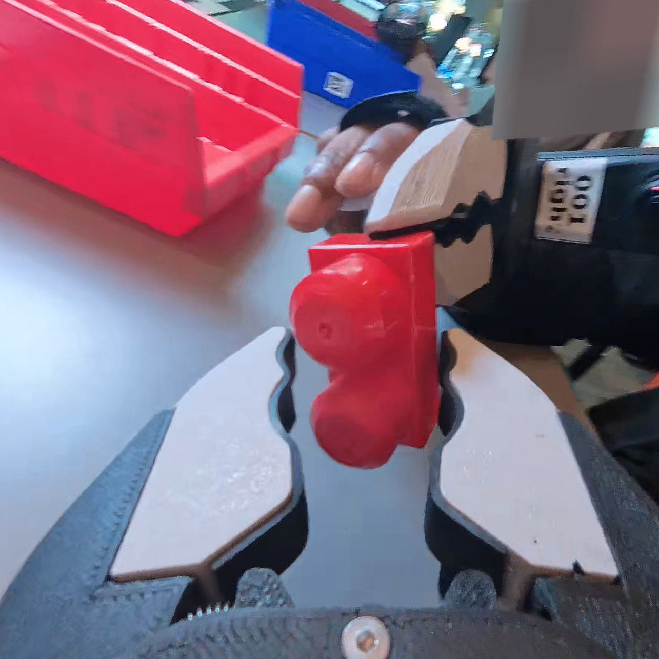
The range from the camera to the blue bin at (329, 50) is 750 millimeters.
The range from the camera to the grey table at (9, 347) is 210 millimeters.
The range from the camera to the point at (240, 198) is 403 millimeters.
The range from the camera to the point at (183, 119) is 259 millimeters.
